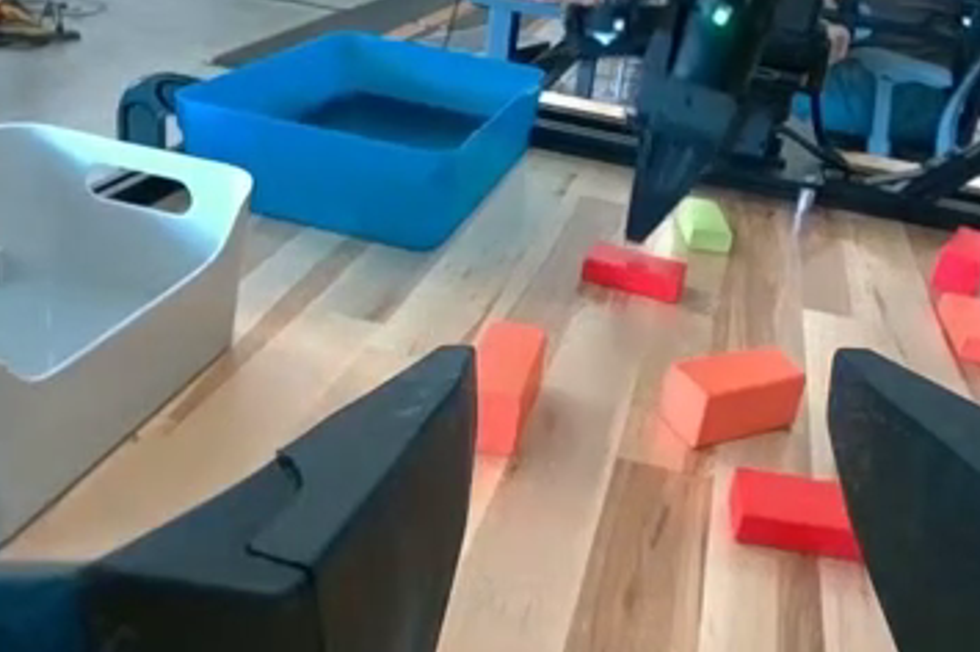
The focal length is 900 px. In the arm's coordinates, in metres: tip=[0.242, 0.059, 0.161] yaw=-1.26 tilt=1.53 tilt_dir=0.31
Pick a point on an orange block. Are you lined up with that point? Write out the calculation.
Orange block: pixel (732, 393)
Where the gripper would land if lowered vertically: below the image
Error right in the image ≈ 0.073 m
Error up in the image ≈ 0.253 m
Image right, in the arm's axes = (cos(yaw), sin(yaw)) = (cos(-1.26), sin(-1.26)) = (0.306, -0.952)
Image up, in the arm's axes = (-sin(yaw), cos(yaw)) = (0.952, 0.306)
Move = error right · image right + error up · image up = 0.073 · (0.306, -0.952) + 0.253 · (0.952, 0.306) = (0.263, 0.008) m
Target = tip + move = (0.242, 0.059) + (0.263, 0.008) = (0.505, 0.067) m
Distance to move = √(0.263² + 0.008²) = 0.263 m
Lined up (within 0.02 m)? 0.263 ≥ 0.02, so no
